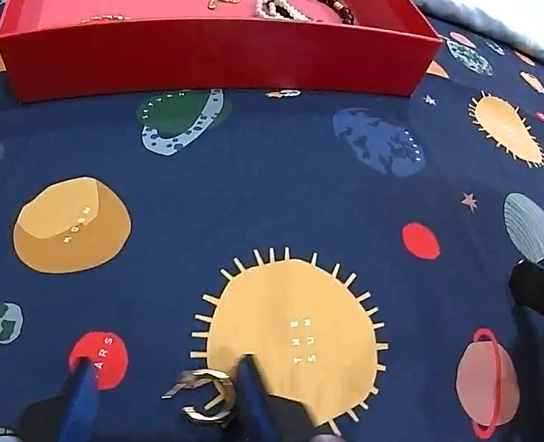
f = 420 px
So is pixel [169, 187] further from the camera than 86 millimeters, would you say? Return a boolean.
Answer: True
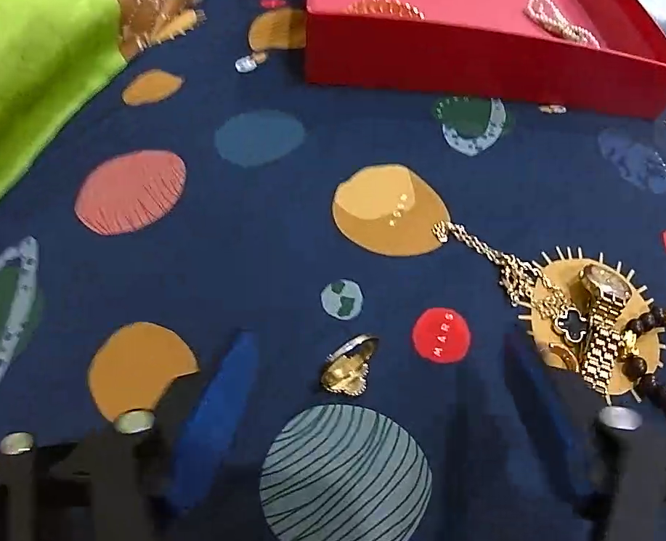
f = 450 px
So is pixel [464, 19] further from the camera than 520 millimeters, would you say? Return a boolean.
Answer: False
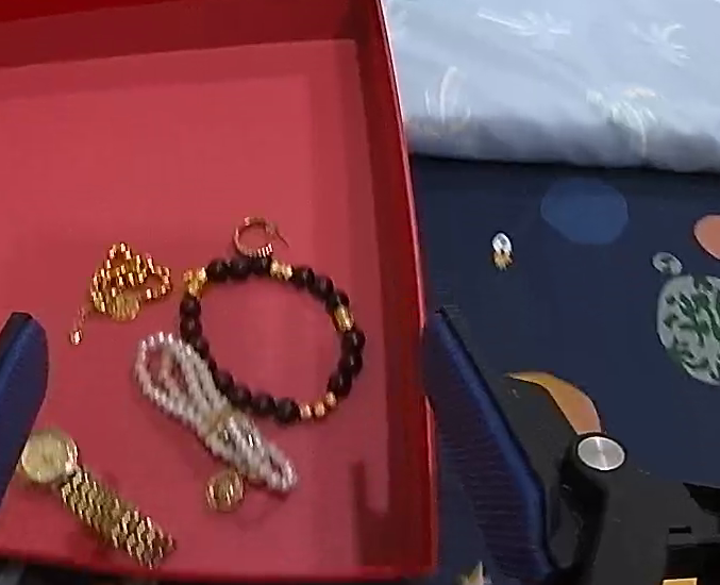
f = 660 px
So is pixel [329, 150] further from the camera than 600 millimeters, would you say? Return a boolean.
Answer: False
